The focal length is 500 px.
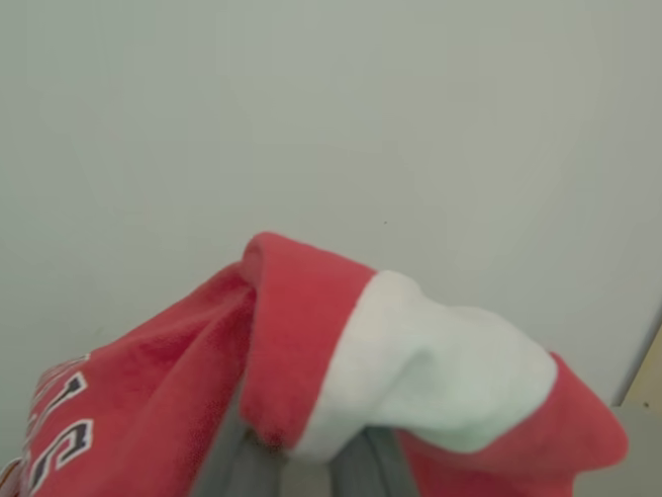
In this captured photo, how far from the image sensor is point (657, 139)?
85.3cm

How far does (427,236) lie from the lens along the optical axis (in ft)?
2.397

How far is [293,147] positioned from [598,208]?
561mm

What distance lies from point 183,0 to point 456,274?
0.525 m

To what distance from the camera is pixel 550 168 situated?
77.8 centimetres

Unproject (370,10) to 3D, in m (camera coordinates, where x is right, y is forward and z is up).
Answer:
(0.045, 0.595, 0.277)

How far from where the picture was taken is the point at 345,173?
64.7cm

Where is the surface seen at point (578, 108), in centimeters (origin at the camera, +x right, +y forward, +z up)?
(37.1, 76.1, 20.9)

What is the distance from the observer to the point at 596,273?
0.916m

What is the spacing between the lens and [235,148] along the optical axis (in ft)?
1.908

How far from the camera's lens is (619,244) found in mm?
910

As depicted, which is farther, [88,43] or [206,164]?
[206,164]

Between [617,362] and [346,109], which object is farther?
[617,362]

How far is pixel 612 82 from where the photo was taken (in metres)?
0.770

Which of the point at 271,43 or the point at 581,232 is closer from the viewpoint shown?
the point at 271,43

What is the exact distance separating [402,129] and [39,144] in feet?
1.397

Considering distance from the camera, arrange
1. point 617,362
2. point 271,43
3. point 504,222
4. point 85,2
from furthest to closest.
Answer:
point 617,362 > point 504,222 > point 271,43 > point 85,2

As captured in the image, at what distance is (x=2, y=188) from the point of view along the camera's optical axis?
1.625 ft

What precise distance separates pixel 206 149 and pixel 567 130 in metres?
0.543

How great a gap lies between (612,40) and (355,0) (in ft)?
1.373

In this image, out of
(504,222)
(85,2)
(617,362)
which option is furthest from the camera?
(617,362)

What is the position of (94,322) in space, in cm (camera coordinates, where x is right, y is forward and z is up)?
(-28.6, 57.6, -8.9)

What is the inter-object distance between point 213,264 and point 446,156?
351mm
